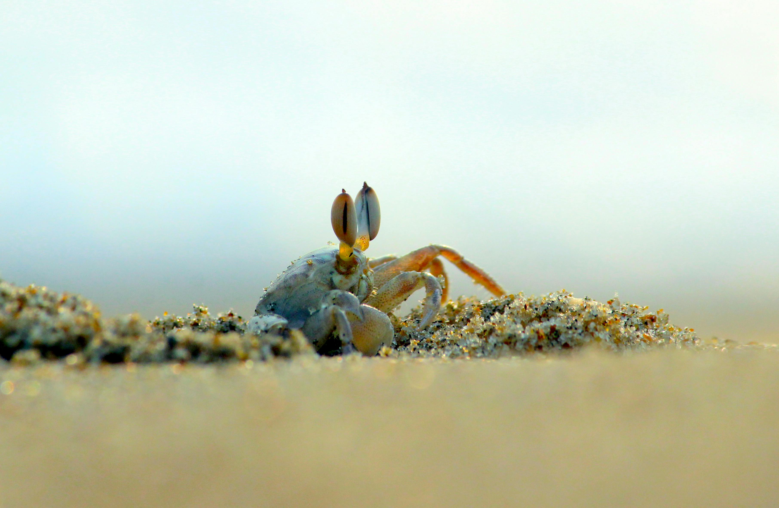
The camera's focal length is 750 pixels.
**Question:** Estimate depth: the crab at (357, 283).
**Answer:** Estimated at 0.186m.

